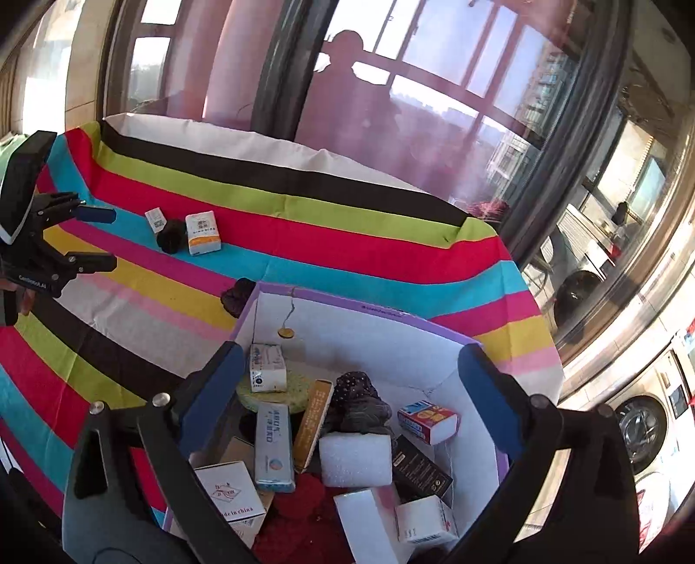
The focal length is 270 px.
The distance between the lens and point (541, 336) is 9.1 in.
The distance between the camera and point (339, 40) comes out to 13.3 in.
The distance between the lens and point (398, 192) is 16.0 in.
Point (303, 187) appears at a camera distance of 15.8 in.
In this photo, of point (278, 89) and point (248, 448), the one closer to the camera is point (248, 448).
From where the picture was taken, point (288, 361) is about 11.7 in away.
The actual distance between point (303, 187) and point (278, 89) is close to 7.0 in.
